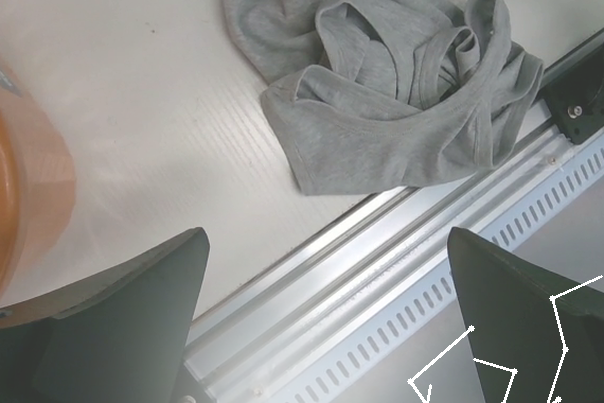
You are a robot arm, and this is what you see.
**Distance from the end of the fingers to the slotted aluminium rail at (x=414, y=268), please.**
25.0 centimeters

